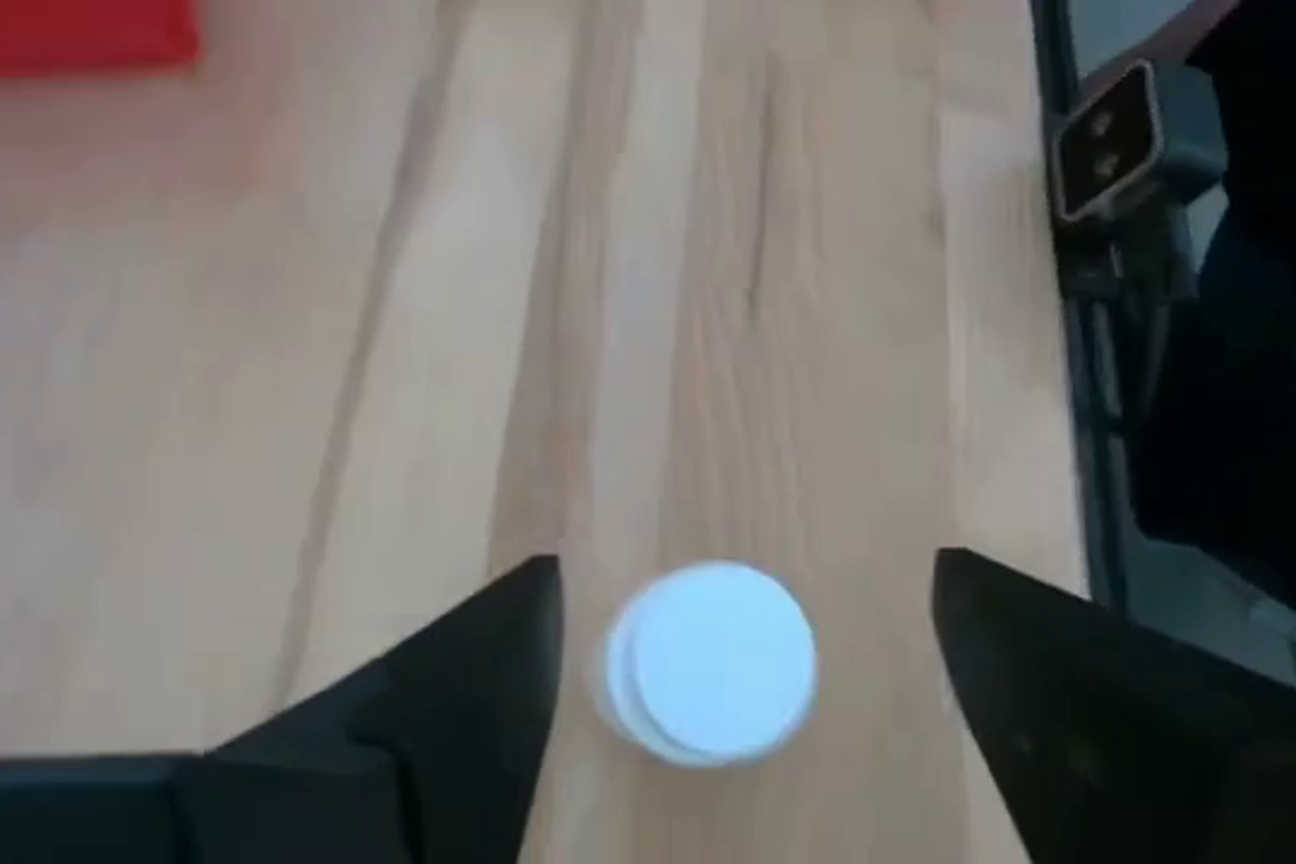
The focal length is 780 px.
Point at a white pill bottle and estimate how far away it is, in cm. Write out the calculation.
Position in the image: (714, 666)
Edge pixels: (709, 562), (709, 766)
Span in pixels = 766 − 562 = 204 px
Real span ≈ 4.1 cm
Distance = focal length × real span ÷ span in pixels = 780 × 4.1 ÷ 204 = 15.7 cm
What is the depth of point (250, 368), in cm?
22.0
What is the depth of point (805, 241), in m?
0.278
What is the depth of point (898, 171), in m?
0.298
